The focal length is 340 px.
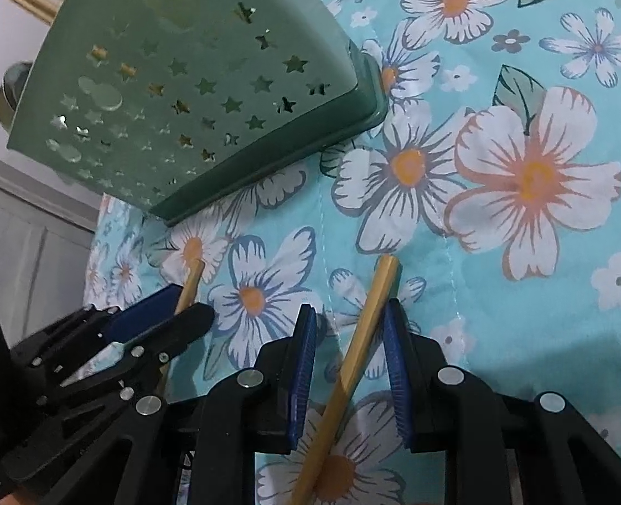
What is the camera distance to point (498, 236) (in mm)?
98

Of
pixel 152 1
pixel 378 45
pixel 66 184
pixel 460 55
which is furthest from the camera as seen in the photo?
pixel 66 184

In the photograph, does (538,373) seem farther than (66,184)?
No

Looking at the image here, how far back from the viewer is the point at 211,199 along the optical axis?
0.203 meters

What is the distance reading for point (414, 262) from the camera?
115 mm

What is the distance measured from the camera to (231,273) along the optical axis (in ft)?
0.561

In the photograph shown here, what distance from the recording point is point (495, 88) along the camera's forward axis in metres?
0.110

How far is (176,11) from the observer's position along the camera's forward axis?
9.3 cm

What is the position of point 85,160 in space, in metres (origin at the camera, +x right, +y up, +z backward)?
(-0.137, 0.052, -0.167)

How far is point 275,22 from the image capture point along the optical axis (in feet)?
0.340

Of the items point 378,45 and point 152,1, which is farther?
point 378,45

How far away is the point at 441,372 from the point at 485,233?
0.049 m

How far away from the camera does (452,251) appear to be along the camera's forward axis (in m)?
0.107

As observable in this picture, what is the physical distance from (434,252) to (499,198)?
29 millimetres

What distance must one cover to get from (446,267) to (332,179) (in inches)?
2.70

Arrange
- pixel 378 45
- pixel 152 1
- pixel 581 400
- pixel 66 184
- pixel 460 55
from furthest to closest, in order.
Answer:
pixel 66 184 > pixel 378 45 > pixel 460 55 > pixel 152 1 > pixel 581 400

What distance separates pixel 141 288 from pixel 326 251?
16.7 centimetres

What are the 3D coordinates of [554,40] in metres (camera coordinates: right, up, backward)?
(0.101, 0.089, -0.095)

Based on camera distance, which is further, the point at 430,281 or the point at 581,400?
the point at 430,281

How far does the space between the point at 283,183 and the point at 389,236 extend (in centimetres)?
6.9

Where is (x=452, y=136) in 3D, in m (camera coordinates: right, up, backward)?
(0.055, 0.045, -0.118)

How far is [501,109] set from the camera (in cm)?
10.7
